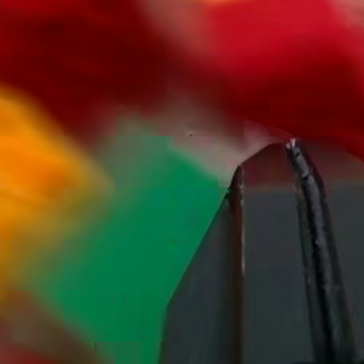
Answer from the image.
The spot at pixel x=100, y=265 has a depth from the camera of 4.1 inches.
The photo places the spot at pixel x=320, y=2 at a depth of 4.0 inches.
Comparing the spot at pixel x=305, y=161 with the spot at pixel x=40, y=179, the object at greater depth is the spot at pixel x=40, y=179.
In this image, the depth of the spot at pixel x=98, y=58 is roughly 4.6 inches.
Comparing how far the spot at pixel x=144, y=223 and the spot at pixel x=324, y=283 are from the camera, the nearer is the spot at pixel x=324, y=283.
The Euclidean distance from the spot at pixel x=144, y=223 to the spot at pixel x=40, y=179 measures 1.0 inches.
